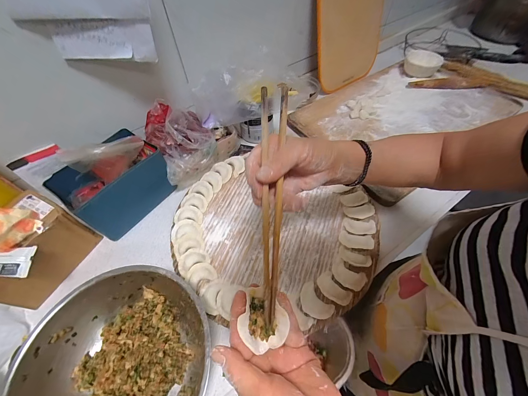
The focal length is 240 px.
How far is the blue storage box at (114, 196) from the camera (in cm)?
53.8
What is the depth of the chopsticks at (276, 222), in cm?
24.7
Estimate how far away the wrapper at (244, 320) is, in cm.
22.4
